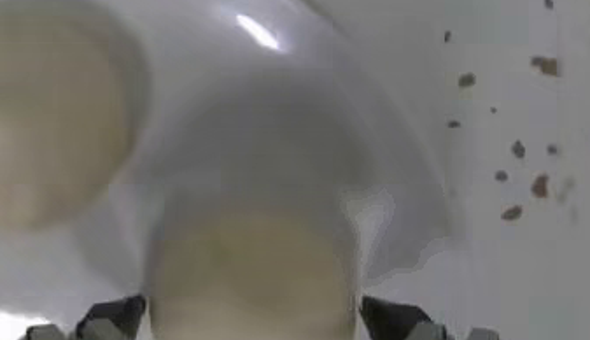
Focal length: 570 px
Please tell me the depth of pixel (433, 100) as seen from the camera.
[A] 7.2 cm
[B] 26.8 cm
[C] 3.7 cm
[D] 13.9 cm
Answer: B
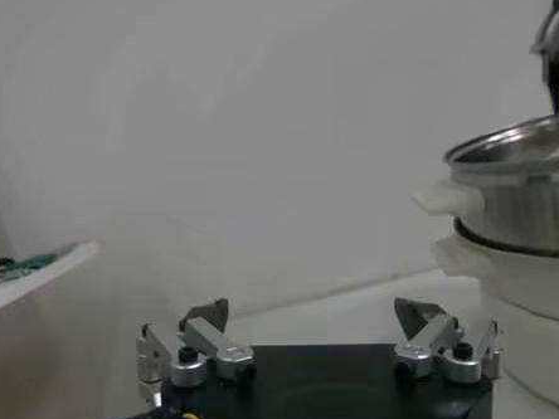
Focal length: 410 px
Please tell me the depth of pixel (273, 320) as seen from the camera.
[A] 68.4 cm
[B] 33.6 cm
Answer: A
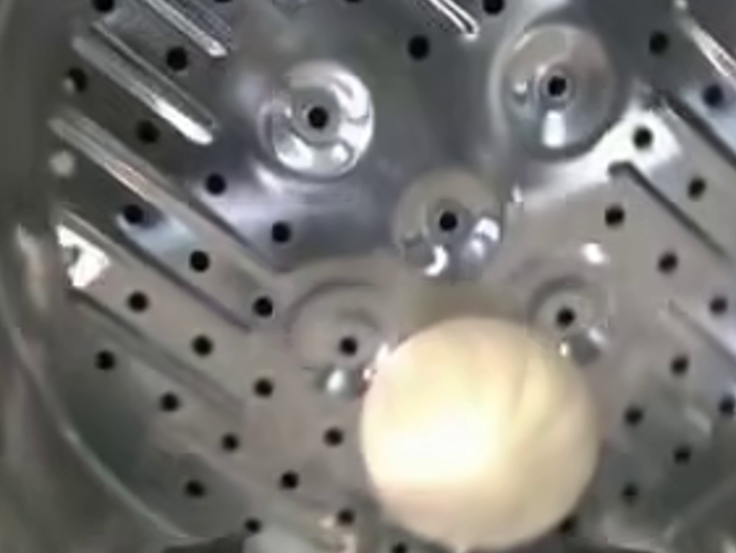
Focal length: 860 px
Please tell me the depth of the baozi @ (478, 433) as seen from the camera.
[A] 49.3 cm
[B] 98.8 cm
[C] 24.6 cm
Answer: C
